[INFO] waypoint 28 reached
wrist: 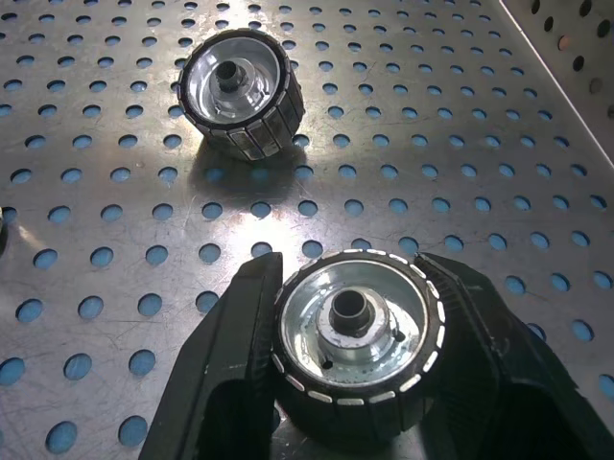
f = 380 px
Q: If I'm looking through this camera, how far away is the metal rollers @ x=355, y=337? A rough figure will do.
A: Roughly 79mm.
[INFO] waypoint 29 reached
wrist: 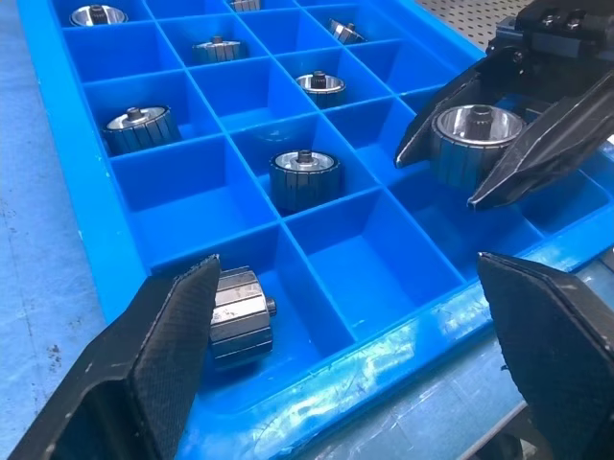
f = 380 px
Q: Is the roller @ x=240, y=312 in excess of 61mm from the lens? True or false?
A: true
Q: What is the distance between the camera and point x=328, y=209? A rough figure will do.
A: It's roughly 164mm from the lens.
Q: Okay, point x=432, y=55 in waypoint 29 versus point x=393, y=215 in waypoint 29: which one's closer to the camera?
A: Point x=393, y=215 in waypoint 29 is nearer the lens.
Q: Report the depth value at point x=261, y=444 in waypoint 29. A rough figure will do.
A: I'd estimate 90mm.
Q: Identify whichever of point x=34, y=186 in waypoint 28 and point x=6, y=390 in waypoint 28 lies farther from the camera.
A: Probably point x=34, y=186 in waypoint 28.
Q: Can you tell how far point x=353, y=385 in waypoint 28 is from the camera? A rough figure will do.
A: Estimated at 75mm.
